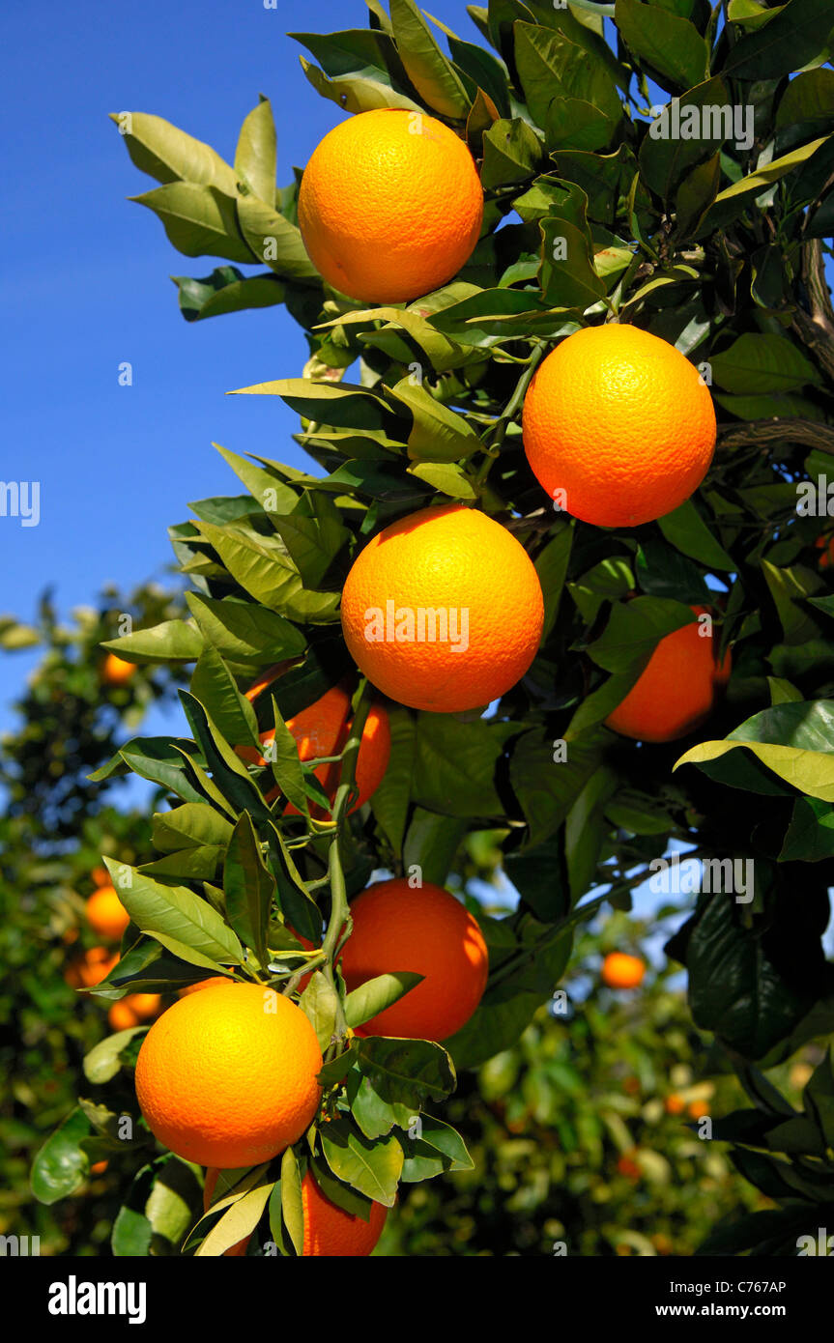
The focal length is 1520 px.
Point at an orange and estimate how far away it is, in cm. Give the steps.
Location: (444, 609)
Edge pixels: (435, 711), (451, 503)
Span in the image = √((451 − 435)² + (711 − 503)²) = 209 px
Actual span ≈ 8.0 cm
Distance = focal length × actual span / span in the image = 1520 × 8.0 / 209 = 58.2 cm
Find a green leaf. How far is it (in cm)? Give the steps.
Location: (247, 888)
Edge pixels: (242, 813), (261, 964)
Span in the image = √((261 − 242)² + (964 − 813)²) = 152 px
Actual span ≈ 5.9 cm
Distance = focal length × actual span / span in the image = 1520 × 5.9 / 152 = 59.0 cm
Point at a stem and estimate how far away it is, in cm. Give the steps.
Location: (337, 845)
Edge pixels: (337, 1033), (364, 681)
Span in the image = √((364 − 337)² + (1033 − 681)²) = 353 px
Actual span ≈ 14.2 cm
Distance = focal length × actual span / span in the image = 1520 × 14.2 / 353 = 61.1 cm
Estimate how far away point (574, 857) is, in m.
0.755
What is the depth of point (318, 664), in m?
0.670
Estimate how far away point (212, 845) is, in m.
0.604
